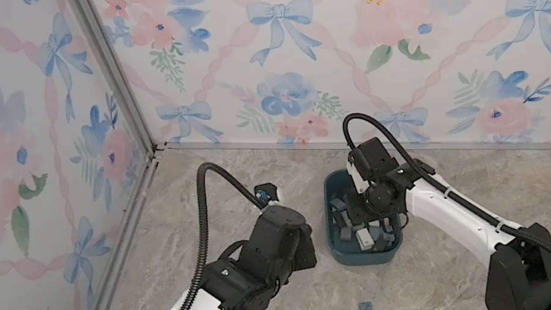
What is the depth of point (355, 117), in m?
0.796
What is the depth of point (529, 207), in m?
1.105
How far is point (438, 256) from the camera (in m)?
1.015
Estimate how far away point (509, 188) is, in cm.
114.1
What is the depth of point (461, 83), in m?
1.114
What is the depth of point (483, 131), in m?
1.228
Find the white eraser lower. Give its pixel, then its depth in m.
(364, 240), 1.017 m
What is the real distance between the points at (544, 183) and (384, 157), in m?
0.571
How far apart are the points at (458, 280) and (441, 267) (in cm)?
4.5
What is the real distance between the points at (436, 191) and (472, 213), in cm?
6.9
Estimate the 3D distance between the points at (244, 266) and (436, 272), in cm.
51.9
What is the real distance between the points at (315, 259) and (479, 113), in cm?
69.4
